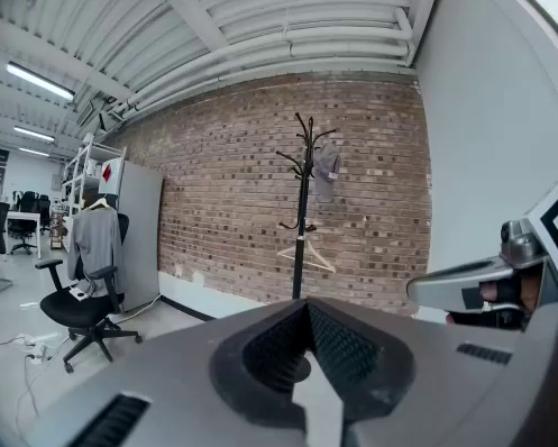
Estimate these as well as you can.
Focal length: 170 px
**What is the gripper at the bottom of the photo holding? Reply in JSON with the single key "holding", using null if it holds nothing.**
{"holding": null}

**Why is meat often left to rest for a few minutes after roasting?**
Resting helps the meat keep its juices when it is cut.

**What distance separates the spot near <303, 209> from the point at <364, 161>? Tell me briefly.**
roughly 0.69 m

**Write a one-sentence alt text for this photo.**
A wide-angle view from a gripper shows a coat rack by a brick wall, with an office chair off to the left.

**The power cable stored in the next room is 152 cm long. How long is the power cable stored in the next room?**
152 cm

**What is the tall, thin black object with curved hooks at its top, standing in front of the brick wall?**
It is a coat rack.

